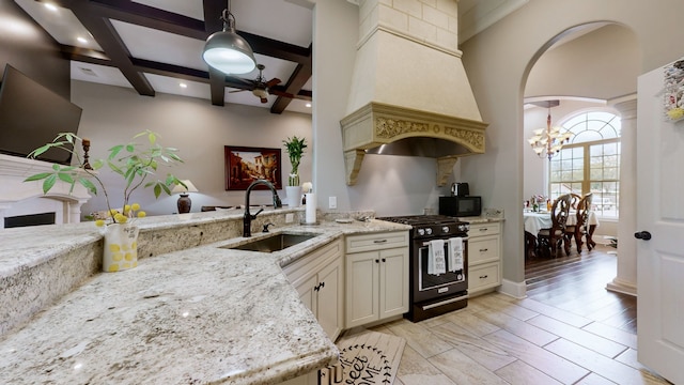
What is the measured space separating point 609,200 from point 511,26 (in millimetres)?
5367

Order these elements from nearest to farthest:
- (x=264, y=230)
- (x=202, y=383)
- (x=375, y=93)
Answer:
1. (x=202, y=383)
2. (x=264, y=230)
3. (x=375, y=93)

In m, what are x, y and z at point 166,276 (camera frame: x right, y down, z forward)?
(-0.73, 0.35, 1.02)

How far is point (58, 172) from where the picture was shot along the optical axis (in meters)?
0.91

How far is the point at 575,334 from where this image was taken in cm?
215

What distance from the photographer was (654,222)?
1.69 m

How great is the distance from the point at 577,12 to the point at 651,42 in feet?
2.64

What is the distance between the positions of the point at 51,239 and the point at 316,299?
1348mm

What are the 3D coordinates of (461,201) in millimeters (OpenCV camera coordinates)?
(1491, 114, 3092)

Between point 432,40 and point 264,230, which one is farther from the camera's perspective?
point 432,40

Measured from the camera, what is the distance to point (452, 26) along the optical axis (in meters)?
3.01

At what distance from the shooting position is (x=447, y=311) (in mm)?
2541

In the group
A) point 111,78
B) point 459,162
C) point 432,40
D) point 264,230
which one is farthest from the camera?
point 111,78

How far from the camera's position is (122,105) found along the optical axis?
4871 millimetres

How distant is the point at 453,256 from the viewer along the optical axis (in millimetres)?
2520

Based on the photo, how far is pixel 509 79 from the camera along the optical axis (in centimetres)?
302

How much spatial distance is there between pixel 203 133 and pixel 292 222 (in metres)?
4.35

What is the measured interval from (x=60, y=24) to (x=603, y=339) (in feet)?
22.2

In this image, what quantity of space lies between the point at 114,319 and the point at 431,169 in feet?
11.0

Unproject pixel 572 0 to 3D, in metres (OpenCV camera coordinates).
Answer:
(2.31, -1.93, 2.48)

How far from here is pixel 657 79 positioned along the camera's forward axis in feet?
5.48

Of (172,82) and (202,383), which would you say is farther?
(172,82)

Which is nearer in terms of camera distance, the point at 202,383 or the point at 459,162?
the point at 202,383
